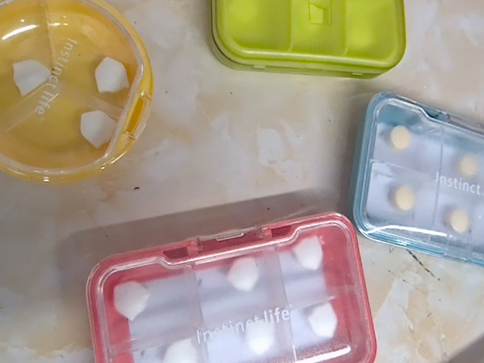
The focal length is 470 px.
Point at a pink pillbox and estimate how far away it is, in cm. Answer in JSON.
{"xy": [229, 328], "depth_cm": 18.7}
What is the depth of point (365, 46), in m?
0.227
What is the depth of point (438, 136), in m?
0.230
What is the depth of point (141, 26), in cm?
21.4
